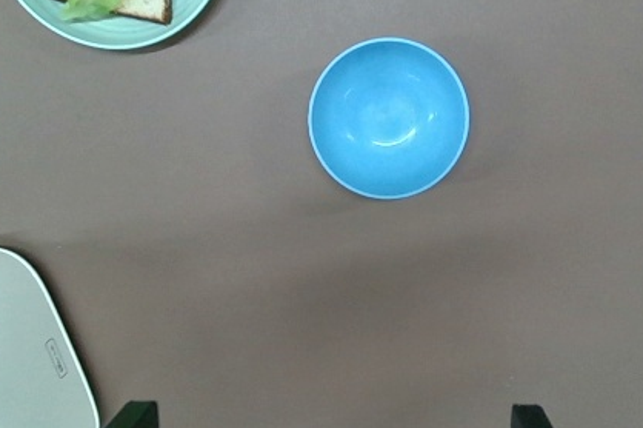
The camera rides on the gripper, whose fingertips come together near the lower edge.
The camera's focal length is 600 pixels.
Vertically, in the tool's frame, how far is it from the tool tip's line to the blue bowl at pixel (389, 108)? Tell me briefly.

That's 10.4 cm up, gripper frame.

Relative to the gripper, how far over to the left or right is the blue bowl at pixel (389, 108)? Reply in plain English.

2.3 cm right to line up with the blue bowl at pixel (389, 108).

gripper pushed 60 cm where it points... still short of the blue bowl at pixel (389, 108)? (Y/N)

N

